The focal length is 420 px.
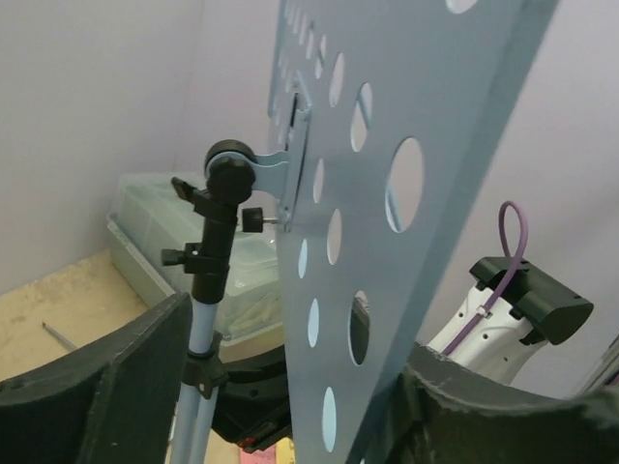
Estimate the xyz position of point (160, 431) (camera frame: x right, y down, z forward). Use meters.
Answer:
(-0.040, 0.053, 0.109)

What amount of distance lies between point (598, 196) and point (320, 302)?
0.77m

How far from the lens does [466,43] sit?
62 millimetres

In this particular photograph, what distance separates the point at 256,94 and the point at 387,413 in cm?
88.8

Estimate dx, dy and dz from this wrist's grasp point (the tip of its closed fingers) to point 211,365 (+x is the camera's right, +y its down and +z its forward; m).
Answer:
(-0.066, 0.085, 0.190)

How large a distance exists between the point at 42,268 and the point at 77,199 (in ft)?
0.49

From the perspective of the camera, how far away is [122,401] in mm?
82

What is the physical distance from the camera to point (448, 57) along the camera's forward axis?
6.7 cm

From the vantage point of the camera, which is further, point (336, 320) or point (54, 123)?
point (54, 123)

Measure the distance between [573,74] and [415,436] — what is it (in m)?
0.79

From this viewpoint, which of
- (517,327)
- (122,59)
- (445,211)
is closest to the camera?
(445,211)

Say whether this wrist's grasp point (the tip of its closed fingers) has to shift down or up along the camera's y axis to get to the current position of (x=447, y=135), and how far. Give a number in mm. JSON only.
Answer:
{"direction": "up", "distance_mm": 40}

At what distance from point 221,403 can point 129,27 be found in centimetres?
68.4

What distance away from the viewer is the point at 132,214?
79.1 cm

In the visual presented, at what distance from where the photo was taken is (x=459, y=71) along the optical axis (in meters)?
0.06

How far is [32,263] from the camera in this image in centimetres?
75.6

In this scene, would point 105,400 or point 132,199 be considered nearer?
point 105,400

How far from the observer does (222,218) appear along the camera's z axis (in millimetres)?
272

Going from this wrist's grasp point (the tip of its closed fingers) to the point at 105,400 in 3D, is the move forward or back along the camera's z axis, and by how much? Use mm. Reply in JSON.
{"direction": "back", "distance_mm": 73}

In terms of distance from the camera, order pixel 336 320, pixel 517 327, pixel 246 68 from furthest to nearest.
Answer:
pixel 246 68 → pixel 517 327 → pixel 336 320

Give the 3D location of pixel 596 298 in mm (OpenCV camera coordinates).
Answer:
(519, 120, 780)

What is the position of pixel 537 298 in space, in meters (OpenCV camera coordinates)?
(0.234, 0.068, 0.440)

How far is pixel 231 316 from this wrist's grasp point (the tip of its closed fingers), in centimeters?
52.8

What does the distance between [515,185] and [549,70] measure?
195 mm

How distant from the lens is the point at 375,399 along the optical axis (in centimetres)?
9.3

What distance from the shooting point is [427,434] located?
6.5cm
